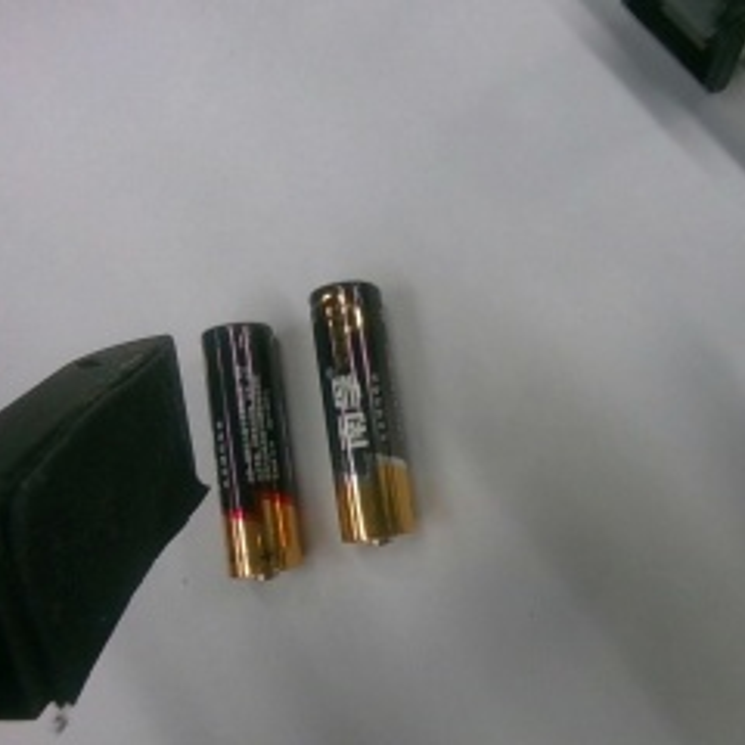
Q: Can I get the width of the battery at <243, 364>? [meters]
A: 0.014 m.
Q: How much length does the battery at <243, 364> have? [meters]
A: 0.049 m.
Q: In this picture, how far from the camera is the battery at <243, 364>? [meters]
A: 0.132 m.
